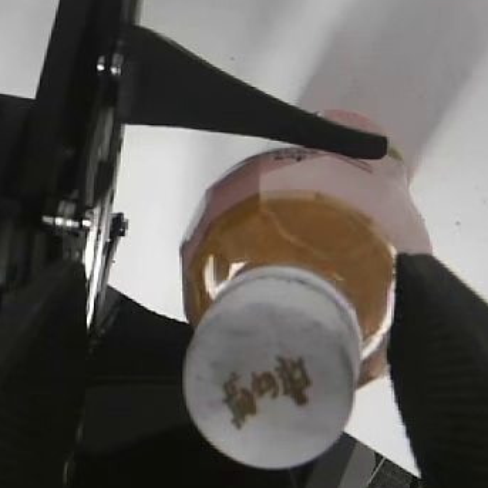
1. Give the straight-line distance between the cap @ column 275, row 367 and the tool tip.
about 0.011 m
